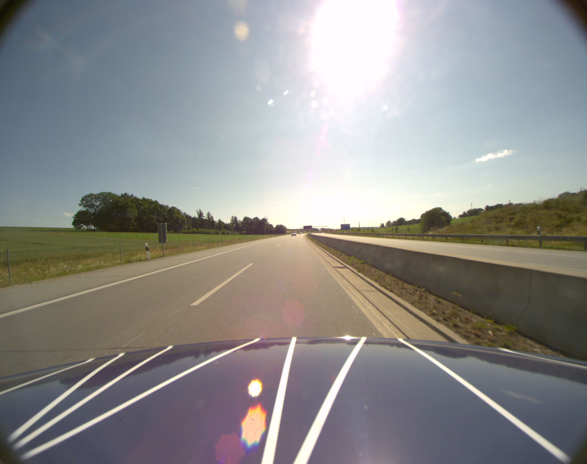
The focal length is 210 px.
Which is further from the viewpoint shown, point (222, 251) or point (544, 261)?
point (222, 251)

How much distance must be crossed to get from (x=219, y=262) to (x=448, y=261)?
37.5 ft

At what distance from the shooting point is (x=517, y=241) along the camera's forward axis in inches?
664

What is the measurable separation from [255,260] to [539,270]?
470 inches

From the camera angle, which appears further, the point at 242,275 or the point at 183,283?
the point at 242,275

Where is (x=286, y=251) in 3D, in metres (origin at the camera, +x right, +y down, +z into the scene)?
(-0.73, 1.44, 17.73)

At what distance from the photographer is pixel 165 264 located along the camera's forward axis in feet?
39.0

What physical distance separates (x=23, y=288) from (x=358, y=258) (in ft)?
42.5

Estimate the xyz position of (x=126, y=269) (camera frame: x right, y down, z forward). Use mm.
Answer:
(-8571, 1778, 10539)

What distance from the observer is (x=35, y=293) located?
6.33m

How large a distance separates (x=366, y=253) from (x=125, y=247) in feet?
133

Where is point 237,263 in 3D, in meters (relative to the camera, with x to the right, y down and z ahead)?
(-3.10, 1.61, 11.25)

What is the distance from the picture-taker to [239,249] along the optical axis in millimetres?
20423

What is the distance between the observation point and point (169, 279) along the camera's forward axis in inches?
308

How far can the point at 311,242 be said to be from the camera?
99.2ft

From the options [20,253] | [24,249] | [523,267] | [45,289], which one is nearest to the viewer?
[45,289]

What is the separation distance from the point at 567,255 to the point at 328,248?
13.4 m

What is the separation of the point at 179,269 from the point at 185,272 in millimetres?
1208

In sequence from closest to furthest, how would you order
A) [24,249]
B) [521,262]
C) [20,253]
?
1. [521,262]
2. [20,253]
3. [24,249]

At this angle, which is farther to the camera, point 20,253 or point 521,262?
point 20,253

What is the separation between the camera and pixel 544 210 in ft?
61.9

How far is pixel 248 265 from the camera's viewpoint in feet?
34.3

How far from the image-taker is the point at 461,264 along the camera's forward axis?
827cm
